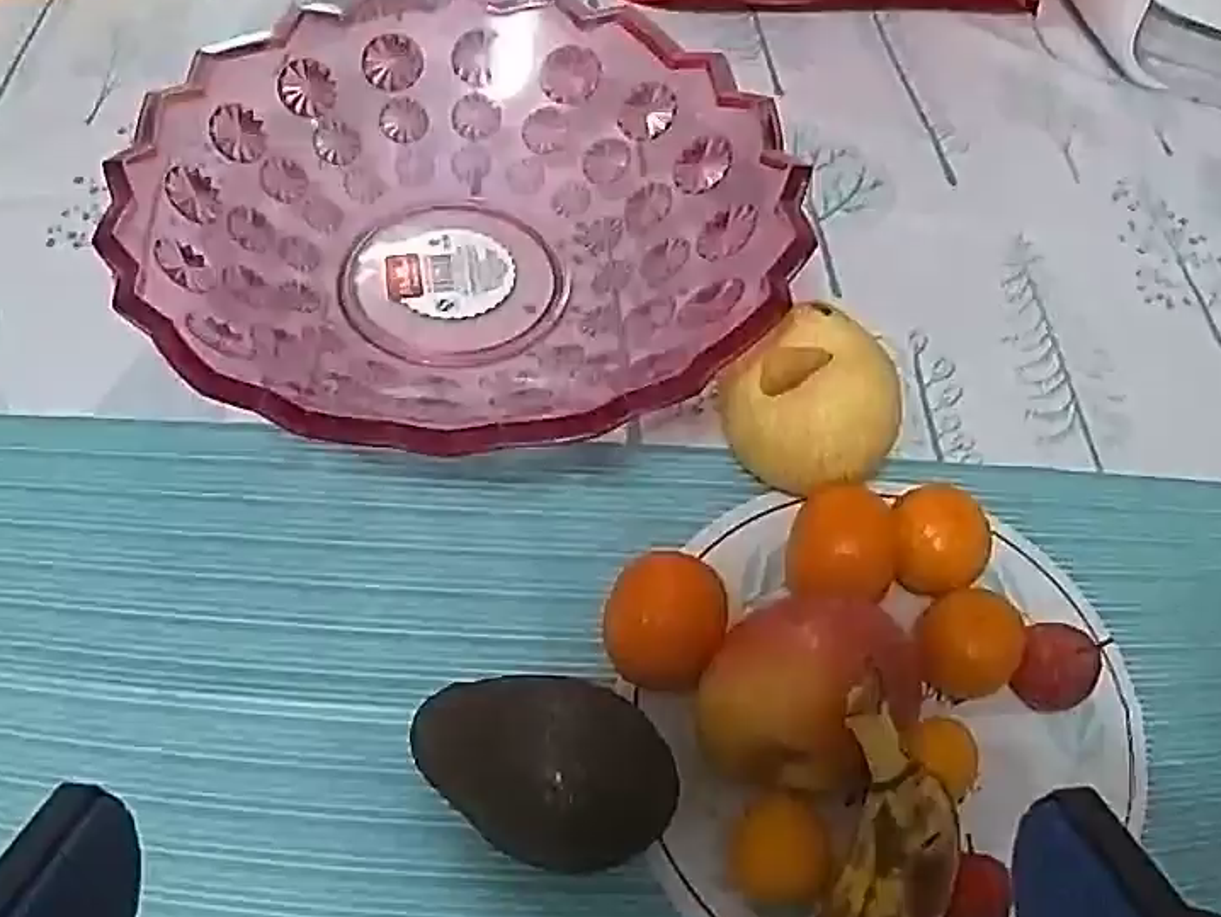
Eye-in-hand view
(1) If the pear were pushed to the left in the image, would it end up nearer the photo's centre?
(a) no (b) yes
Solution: (b) yes
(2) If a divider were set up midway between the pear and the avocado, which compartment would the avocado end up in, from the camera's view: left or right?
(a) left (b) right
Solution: (a) left
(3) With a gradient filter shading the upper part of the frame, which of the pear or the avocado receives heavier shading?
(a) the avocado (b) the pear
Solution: (b) the pear
